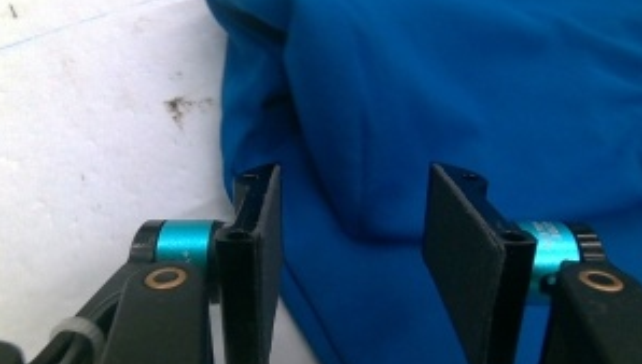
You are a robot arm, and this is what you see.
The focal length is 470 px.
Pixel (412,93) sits 0.12 m from the camera.
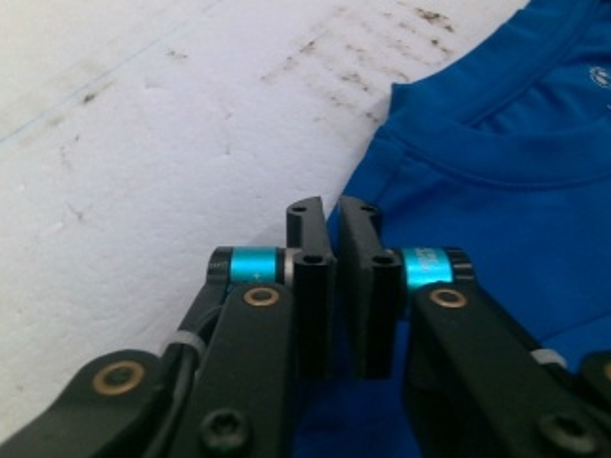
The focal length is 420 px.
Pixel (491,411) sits 0.05 m from the camera.
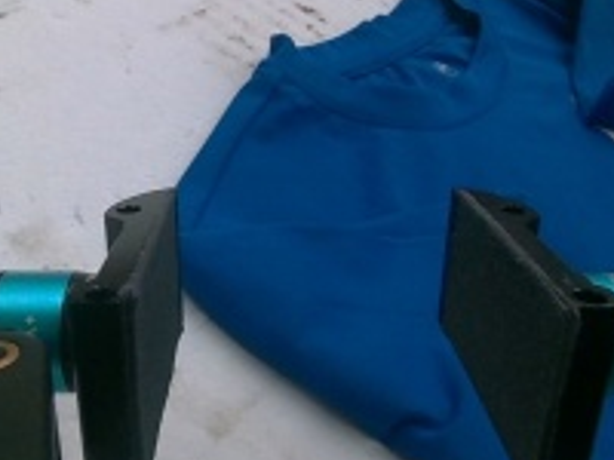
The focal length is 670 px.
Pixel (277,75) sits 0.23 m from the camera.
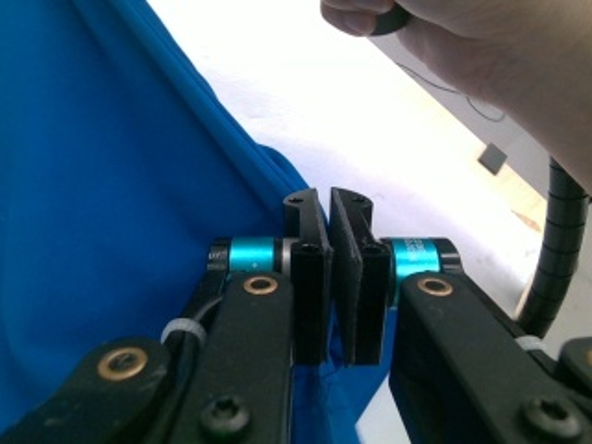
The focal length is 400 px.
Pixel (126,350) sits 0.06 m from the camera.
